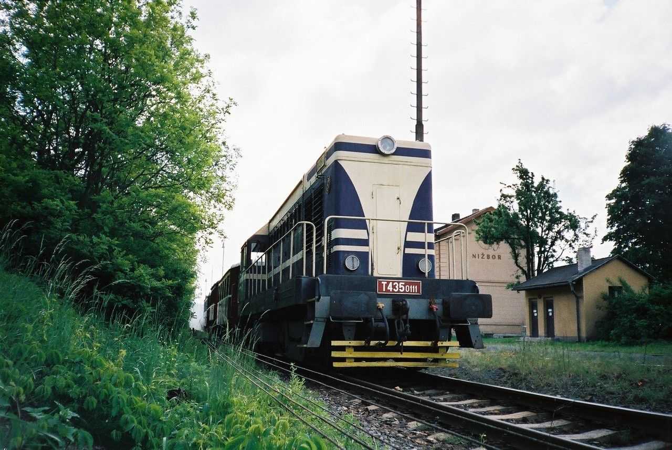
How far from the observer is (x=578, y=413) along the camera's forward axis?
188 inches

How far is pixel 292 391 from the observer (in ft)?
17.5

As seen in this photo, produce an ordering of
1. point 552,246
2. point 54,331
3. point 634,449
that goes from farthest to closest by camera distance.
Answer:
point 552,246
point 54,331
point 634,449

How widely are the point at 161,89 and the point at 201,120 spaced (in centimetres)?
126

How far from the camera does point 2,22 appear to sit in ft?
27.7

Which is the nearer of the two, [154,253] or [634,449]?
[634,449]

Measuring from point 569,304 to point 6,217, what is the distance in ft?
73.9

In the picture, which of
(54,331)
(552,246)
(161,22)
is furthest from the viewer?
(552,246)

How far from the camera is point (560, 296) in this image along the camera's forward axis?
24.1 metres

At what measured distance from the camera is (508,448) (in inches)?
153

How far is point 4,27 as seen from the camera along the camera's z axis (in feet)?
27.7

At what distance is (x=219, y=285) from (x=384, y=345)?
16.8m

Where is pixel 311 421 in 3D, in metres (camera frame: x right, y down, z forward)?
(-0.21, 1.63, 4.20)

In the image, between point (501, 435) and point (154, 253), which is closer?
point (501, 435)

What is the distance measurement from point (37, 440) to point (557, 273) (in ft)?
86.5

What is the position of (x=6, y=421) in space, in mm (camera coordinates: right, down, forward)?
(-1835, 1092, 2824)

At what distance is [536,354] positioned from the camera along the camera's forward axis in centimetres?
979

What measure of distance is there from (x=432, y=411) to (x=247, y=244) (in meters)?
9.79

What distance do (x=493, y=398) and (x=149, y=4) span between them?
27.5 feet

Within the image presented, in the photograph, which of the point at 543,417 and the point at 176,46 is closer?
the point at 543,417

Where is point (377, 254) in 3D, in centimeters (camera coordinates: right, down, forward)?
(66, 47, 817)

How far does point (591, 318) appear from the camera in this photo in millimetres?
22344

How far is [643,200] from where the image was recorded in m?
29.1
